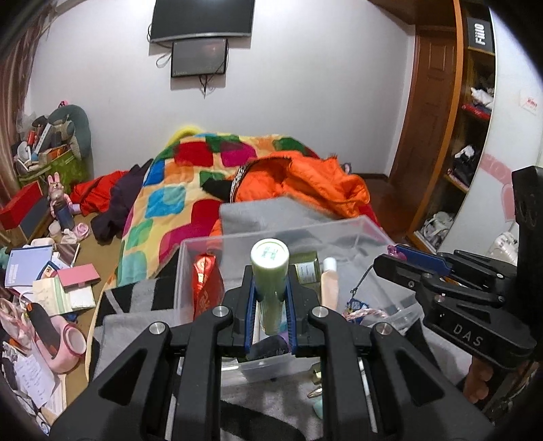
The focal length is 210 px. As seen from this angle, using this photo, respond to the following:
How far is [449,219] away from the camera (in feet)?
3.871

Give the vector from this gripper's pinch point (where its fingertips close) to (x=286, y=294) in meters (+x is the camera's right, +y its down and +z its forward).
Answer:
(0.008, 0.003, -0.032)

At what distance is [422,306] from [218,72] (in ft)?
5.294

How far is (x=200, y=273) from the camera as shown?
21.5cm

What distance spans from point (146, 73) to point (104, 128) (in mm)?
554

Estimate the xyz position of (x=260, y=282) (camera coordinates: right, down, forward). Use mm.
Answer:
(-5, 28, 91)

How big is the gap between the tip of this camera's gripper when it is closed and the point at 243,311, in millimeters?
53

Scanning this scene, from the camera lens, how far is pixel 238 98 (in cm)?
141.6

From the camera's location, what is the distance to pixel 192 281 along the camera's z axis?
206 millimetres

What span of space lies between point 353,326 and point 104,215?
35.77 inches

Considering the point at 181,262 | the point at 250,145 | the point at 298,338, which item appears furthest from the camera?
the point at 250,145

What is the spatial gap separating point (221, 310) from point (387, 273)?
0.124m

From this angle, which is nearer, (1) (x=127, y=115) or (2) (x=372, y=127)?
(1) (x=127, y=115)

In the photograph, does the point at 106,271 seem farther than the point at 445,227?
No

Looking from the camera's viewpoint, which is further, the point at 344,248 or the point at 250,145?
the point at 250,145

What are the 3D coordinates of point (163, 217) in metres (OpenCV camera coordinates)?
(-0.298, -0.004, 0.521)

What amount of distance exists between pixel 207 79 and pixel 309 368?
168.9cm

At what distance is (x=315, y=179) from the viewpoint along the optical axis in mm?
499

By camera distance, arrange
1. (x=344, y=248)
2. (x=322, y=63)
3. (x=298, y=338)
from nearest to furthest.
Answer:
(x=298, y=338), (x=344, y=248), (x=322, y=63)

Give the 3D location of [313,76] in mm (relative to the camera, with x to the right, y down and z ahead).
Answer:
(352, -1200, 1436)

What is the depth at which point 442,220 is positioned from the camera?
1.191 m

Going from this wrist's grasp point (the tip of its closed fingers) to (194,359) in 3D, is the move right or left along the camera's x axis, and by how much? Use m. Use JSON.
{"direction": "left", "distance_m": 0.023}

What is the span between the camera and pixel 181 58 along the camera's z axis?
40.49 inches

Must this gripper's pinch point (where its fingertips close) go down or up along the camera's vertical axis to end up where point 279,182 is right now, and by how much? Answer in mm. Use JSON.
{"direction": "up", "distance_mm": 132}

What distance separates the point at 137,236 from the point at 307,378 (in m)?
0.506

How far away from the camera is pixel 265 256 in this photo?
87 mm

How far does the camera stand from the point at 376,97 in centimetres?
166.6
